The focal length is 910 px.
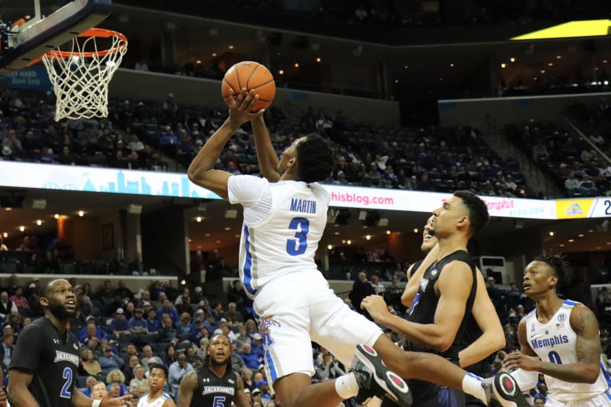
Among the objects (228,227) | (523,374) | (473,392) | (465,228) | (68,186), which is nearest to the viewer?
(473,392)

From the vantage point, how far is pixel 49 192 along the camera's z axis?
76.0 ft

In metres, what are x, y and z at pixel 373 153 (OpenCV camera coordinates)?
(2.20, -1.61, 29.52)

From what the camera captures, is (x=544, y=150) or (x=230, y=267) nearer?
(x=230, y=267)

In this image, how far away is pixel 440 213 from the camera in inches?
225

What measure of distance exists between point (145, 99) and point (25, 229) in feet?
18.1

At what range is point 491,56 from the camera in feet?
116

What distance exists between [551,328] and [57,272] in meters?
16.1

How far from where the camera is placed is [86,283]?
20.5 m

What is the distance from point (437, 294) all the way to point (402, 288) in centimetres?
1920

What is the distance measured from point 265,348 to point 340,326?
0.46 meters

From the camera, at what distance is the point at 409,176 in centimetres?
2864

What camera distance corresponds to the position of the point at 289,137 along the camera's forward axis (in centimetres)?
2738

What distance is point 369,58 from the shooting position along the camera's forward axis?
3547 centimetres

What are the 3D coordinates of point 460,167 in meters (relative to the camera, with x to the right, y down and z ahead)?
(5.06, -1.19, 29.83)

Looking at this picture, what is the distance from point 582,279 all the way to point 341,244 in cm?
884

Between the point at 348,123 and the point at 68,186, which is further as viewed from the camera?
the point at 348,123

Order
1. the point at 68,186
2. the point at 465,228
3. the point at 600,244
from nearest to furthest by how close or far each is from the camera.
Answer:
the point at 465,228 → the point at 68,186 → the point at 600,244

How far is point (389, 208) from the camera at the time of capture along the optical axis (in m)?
25.9

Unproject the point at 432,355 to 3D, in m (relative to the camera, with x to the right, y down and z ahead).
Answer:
(0.69, 0.83, 4.97)

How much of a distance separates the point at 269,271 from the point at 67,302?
1.63 meters

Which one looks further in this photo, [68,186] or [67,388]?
[68,186]

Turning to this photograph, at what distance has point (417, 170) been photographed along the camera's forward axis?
2900 cm
